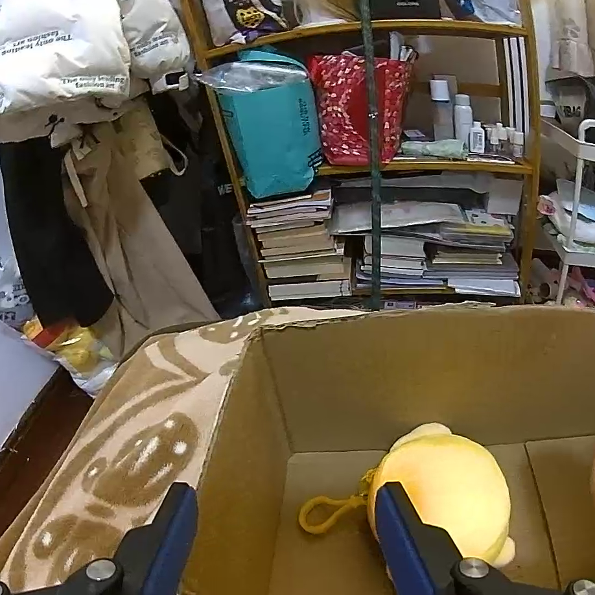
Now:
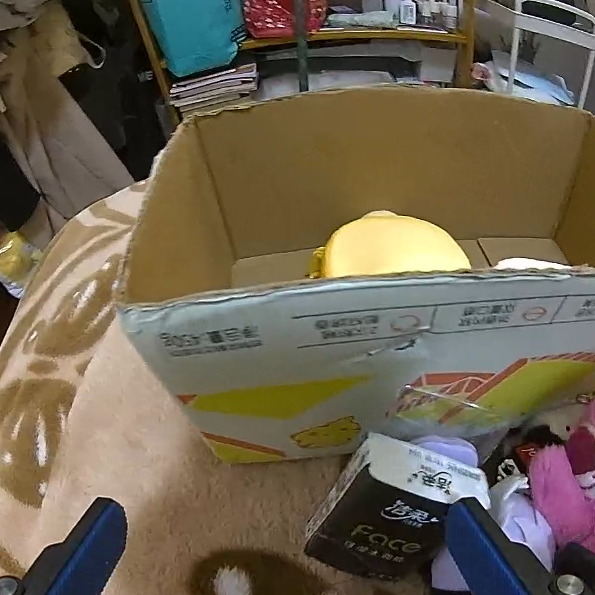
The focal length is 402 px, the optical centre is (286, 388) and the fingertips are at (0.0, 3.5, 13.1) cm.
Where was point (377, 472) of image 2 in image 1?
out of view
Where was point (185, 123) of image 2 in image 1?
[252, 328]
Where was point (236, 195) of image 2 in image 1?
[297, 403]
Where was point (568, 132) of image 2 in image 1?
out of view
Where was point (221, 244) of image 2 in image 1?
[279, 447]
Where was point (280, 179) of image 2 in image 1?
[340, 393]
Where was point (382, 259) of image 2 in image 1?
[426, 502]
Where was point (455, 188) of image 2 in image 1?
[507, 403]
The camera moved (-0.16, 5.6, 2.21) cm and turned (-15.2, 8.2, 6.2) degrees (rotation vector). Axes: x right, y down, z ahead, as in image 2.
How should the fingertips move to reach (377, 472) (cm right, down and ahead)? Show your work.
In image 1: out of view, so can't triangulate
Depth by eye ≈ 11.4 cm
Right of the camera ≈ 2.7 cm
Down from the camera ≈ 2.5 cm
From the fingertips = (right, down, depth) - fingertips = (2.7, 2.5, 11.4) - (0.0, 3.5, 13.1) = (2.7, -1.0, -1.7) cm
If I closed now, would that point be between the fingertips? maybe
